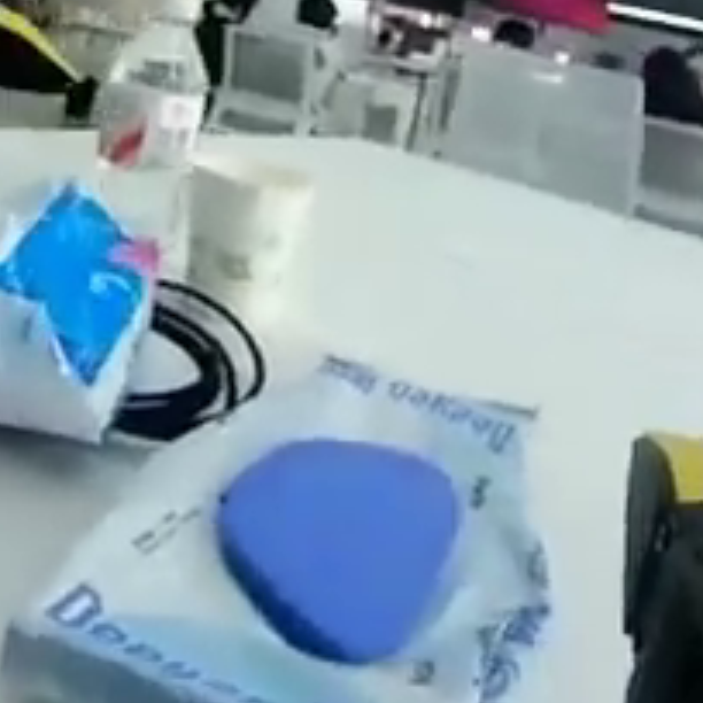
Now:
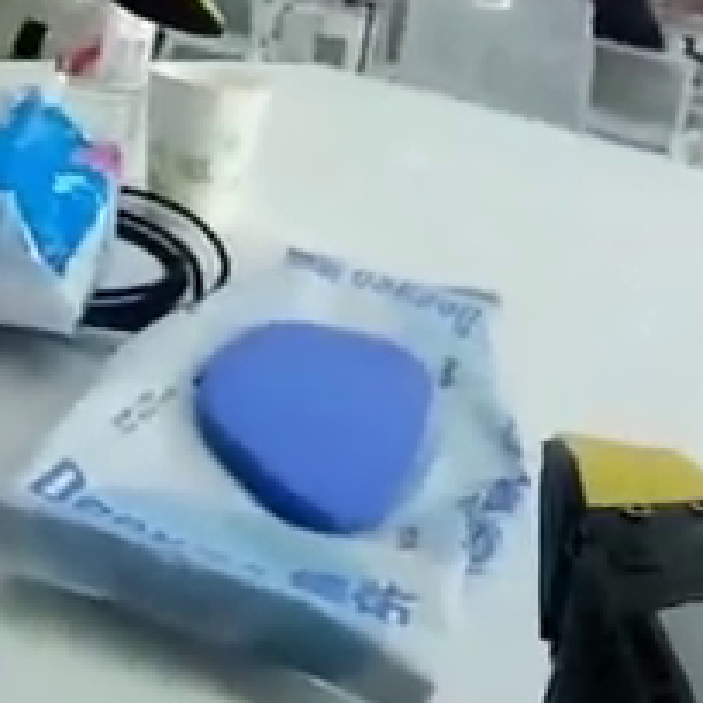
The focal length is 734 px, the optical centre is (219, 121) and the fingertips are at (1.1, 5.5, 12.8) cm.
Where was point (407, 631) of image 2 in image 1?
out of view
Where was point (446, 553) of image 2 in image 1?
[458, 689]
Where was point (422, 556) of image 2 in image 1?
[434, 692]
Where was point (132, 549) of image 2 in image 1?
[144, 682]
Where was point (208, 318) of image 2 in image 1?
[237, 432]
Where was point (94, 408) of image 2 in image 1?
[116, 527]
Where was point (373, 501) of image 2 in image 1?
[391, 631]
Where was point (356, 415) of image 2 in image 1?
[379, 538]
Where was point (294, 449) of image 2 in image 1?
[314, 576]
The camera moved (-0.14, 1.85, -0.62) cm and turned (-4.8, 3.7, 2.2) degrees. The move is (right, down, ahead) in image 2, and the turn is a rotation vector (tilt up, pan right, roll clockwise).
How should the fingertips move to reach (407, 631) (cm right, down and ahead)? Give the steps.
Same point in image 1: out of view, so can't triangulate
Estimated depth ≈ 12.4 cm
Right of the camera ≈ 4.0 cm
Down from the camera ≈ 10.8 cm
From the fingertips = (right, down, depth) - fingertips = (4.0, 10.8, 12.4) - (1.1, 5.5, 12.8) = (2.9, 5.3, -0.4) cm
Between the fingers? no
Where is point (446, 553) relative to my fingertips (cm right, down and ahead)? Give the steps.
Same point in image 1: (458, 689)
Lens distortion: too large to triangulate
Estimated depth ≈ 16.1 cm
Right of the camera ≈ 5.9 cm
Down from the camera ≈ 11.3 cm
From the fingertips = (right, down, depth) - fingertips = (5.9, 11.3, 16.1) - (1.1, 5.5, 12.8) = (4.8, 5.8, 3.3) cm
Between the fingers? no
